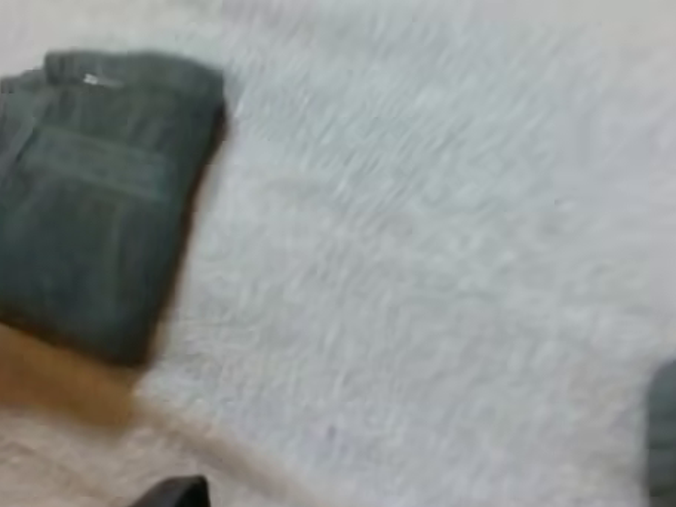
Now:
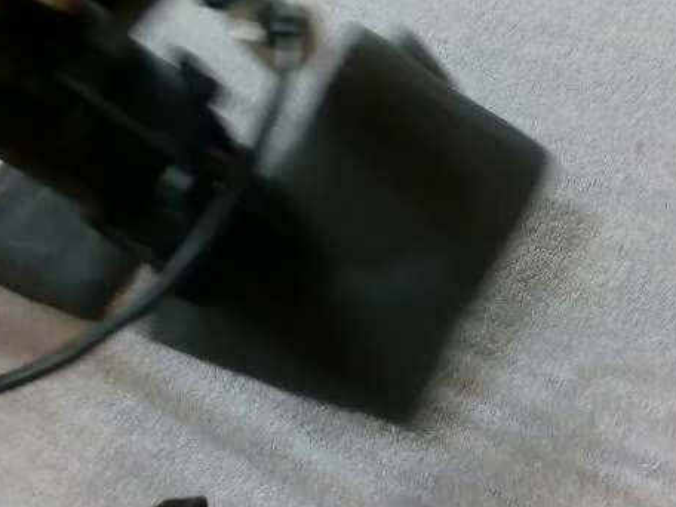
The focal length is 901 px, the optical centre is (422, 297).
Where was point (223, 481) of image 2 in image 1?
out of view
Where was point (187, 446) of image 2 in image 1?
out of view
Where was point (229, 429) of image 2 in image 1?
out of view
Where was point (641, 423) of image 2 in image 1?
out of view
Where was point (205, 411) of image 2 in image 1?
[299, 501]
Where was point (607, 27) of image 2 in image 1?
out of view
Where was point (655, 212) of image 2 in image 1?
out of view
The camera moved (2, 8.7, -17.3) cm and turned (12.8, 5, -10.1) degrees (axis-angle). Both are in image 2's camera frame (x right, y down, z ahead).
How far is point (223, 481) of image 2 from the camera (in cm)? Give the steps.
Match in image 1: out of view, so can't triangulate
Depth ≈ 48.9 cm
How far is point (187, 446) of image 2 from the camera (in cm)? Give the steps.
Match in image 1: out of view, so can't triangulate
Depth ≈ 50.7 cm
